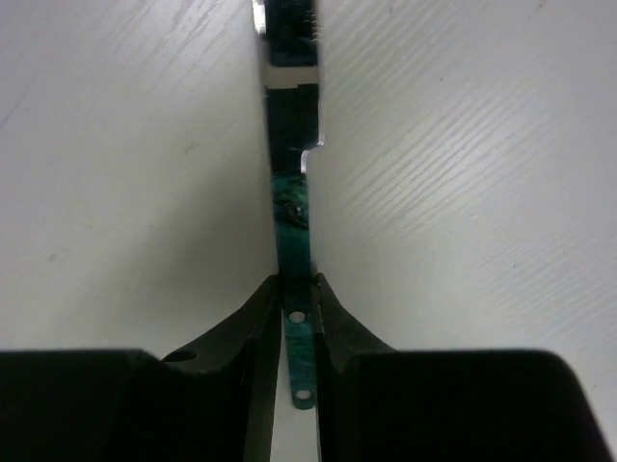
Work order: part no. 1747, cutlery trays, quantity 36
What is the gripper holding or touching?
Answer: The fingertips are closed around the dark green handle of what looks like a knife.
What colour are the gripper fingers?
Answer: Black
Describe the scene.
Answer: Two dark gripper fingers reach in from the bottom of the view, on either side of a long, thin utensil that looks like a knife. It has a dark green handle with two pale round spots and a shiny, dark-reflecting upper part that runs out of the top of the view. The background is a plain, pale grey surface.
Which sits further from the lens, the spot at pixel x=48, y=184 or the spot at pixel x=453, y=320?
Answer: the spot at pixel x=453, y=320
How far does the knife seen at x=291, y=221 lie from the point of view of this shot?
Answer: around 13.4 cm
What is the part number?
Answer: 1747
